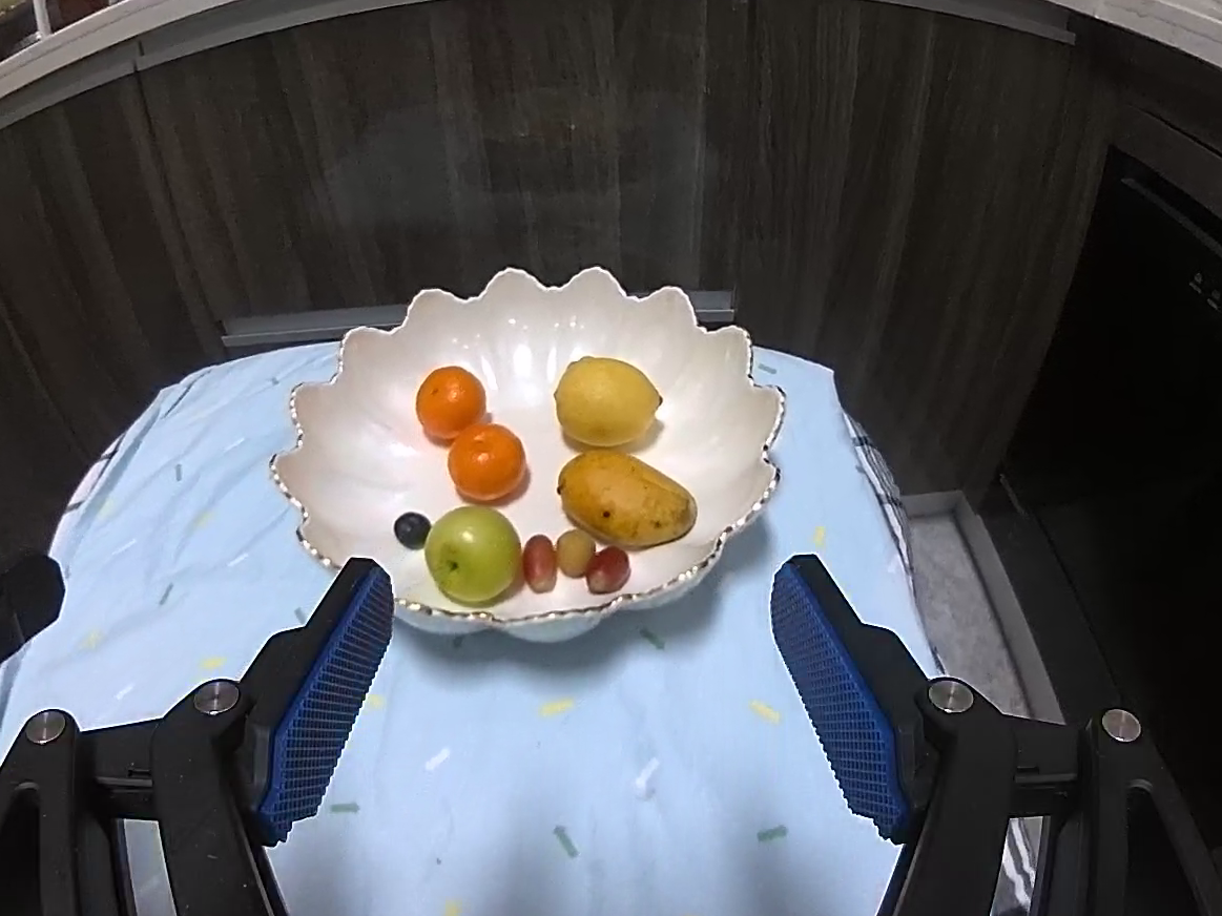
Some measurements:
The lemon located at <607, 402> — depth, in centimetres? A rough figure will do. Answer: 38 centimetres
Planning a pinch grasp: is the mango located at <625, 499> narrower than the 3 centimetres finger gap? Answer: No
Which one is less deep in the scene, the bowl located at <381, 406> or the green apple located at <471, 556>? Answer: The green apple
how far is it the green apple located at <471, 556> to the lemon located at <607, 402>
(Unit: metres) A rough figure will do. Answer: 0.13 metres
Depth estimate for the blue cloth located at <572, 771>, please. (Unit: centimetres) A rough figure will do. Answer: 26 centimetres
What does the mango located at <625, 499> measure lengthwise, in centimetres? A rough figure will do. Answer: 7 centimetres
